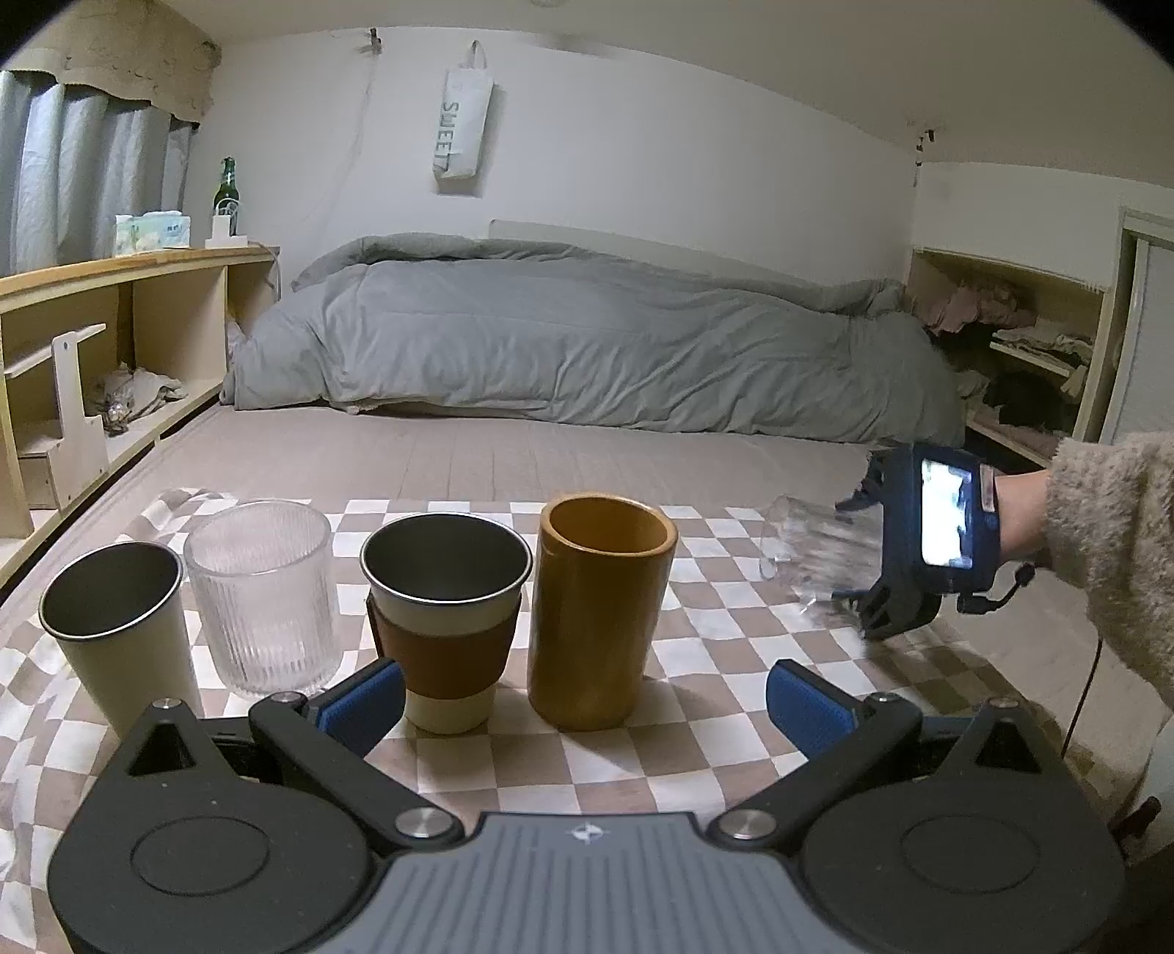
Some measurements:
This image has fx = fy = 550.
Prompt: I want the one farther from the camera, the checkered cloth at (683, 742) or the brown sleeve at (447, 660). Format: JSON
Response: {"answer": "checkered cloth"}

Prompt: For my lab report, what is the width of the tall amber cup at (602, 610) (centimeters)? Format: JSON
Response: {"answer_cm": 6.6}

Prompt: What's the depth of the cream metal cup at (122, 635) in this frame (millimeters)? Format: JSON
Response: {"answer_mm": 166}

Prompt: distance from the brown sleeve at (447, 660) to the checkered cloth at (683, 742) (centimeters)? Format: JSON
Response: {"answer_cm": 14.6}

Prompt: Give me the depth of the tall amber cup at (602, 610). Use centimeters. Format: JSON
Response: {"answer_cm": 26.5}

